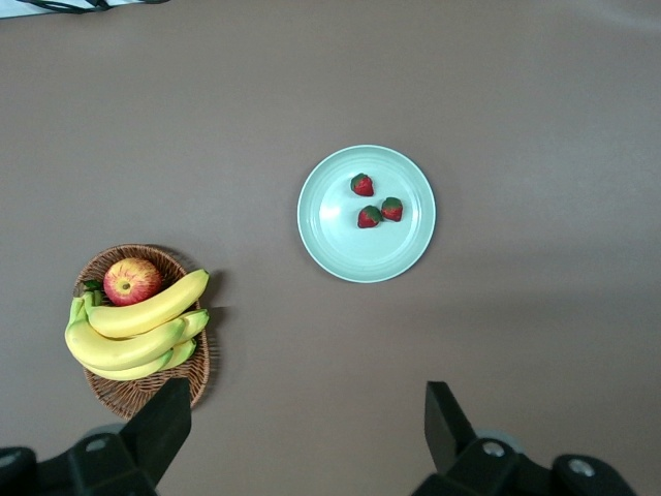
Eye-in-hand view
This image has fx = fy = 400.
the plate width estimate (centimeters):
20
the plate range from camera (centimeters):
60
